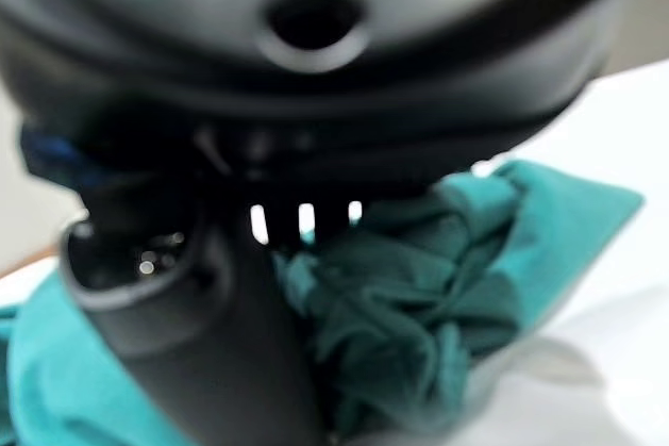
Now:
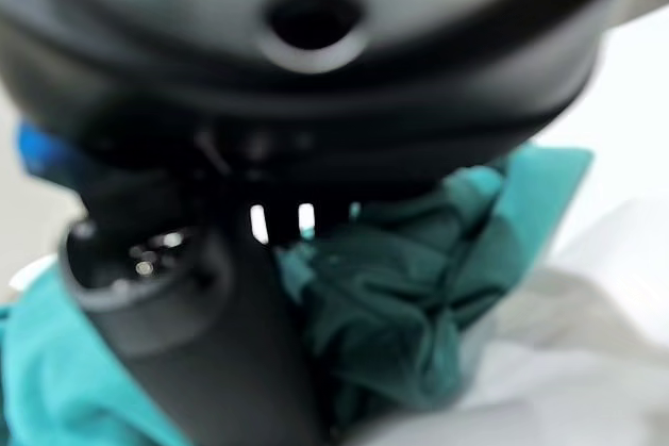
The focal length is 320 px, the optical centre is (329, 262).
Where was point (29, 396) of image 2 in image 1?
moved
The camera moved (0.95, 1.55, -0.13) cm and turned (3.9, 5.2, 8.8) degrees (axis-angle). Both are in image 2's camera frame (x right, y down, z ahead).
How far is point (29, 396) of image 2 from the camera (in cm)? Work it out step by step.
Match in image 1: it moved, so can't triangulate
Estimated depth ~ 8.4 cm
